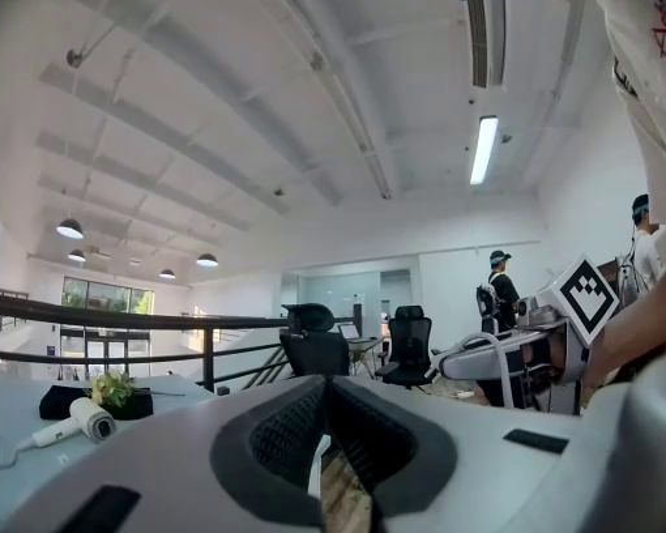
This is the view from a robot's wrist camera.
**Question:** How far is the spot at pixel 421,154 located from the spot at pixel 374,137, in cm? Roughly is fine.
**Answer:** Measured in 3D, the distance from the spot at pixel 421,154 to the spot at pixel 374,137 is 101 centimeters.

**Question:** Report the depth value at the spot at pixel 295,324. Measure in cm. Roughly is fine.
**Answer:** Along the camera's viewing axis, the spot at pixel 295,324 is 99 centimeters out.

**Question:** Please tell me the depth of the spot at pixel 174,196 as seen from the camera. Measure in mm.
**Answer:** From the lens, the spot at pixel 174,196 is about 3664 millimeters away.

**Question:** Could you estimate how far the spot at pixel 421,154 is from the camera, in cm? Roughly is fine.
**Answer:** From the lens, the spot at pixel 421,154 is about 293 centimeters away.

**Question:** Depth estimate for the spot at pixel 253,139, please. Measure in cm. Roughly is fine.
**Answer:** The camera is separated from the spot at pixel 253,139 by 279 centimeters.

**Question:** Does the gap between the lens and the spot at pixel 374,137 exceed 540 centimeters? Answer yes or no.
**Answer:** No.

